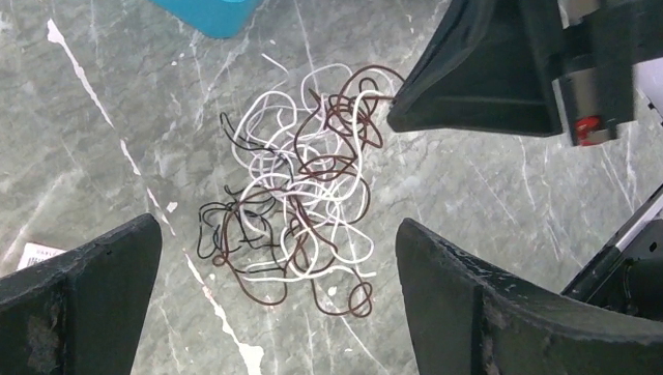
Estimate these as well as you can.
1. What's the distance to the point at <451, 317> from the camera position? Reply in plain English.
In camera coordinates, the point at <451, 317> has a depth of 10.1 cm.
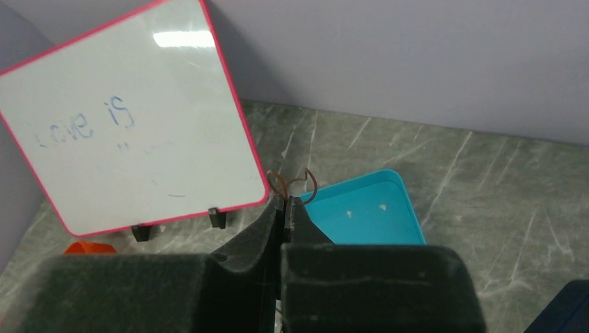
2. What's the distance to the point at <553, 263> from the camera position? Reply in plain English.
In camera coordinates, the point at <553, 263> has a depth of 36.0 cm.
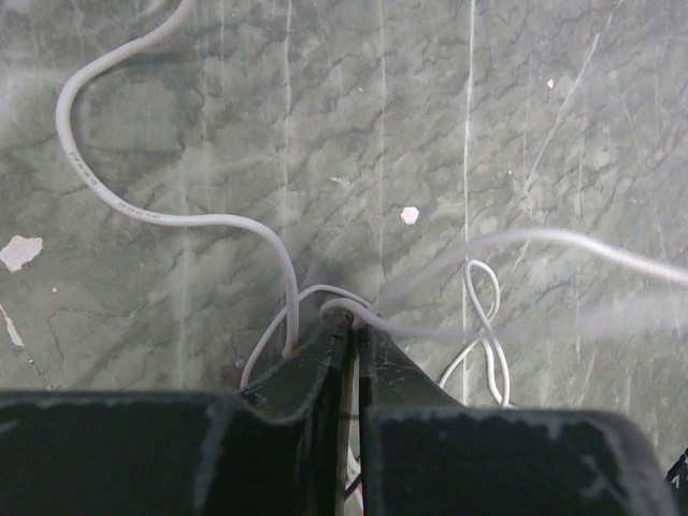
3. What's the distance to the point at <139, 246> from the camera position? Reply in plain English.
In camera coordinates, the point at <139, 246> has a depth of 12.3 cm.
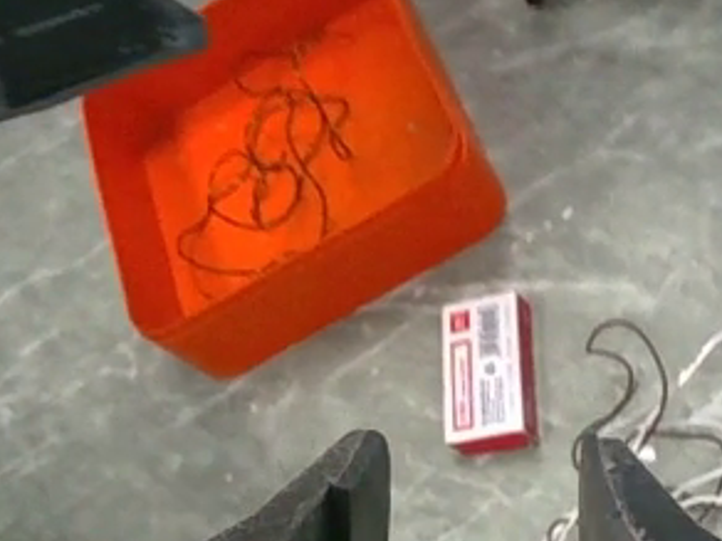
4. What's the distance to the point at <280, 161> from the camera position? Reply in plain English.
In camera coordinates, the point at <280, 161> has a depth of 61.2 cm.
